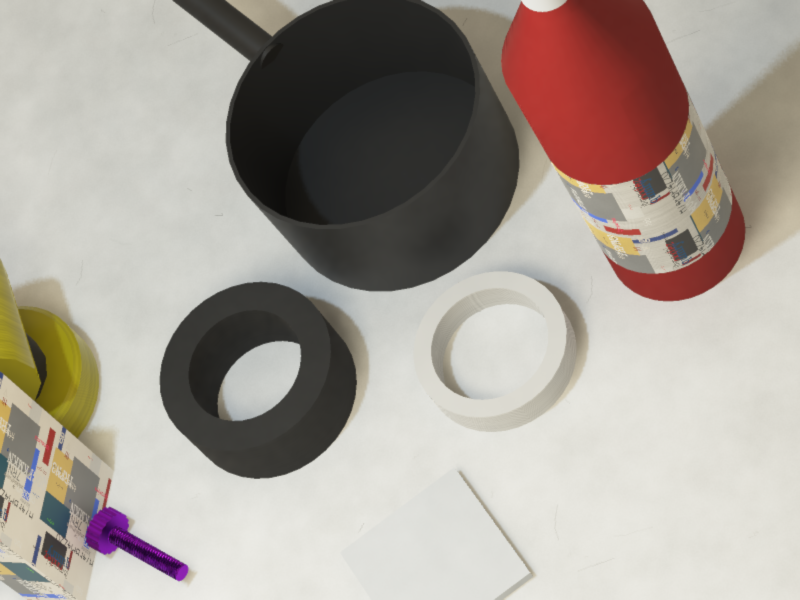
the pot at column 368, row 138–the bolt at column 117, row 535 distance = 0.31 m
the bolt at column 117, row 535 camera range = 1.58 m
range the point at column 414, row 515 to the point at column 285, row 435 = 0.09 m
the pot at column 368, row 138 camera depth = 1.67 m
the point at column 408, row 40 depth estimate = 1.64 m
true distance the point at column 529, row 581 to the point at column 483, row 300 = 0.19 m
